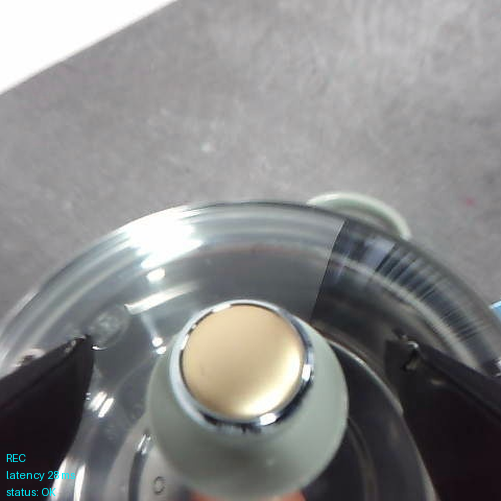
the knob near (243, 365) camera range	6 inches.
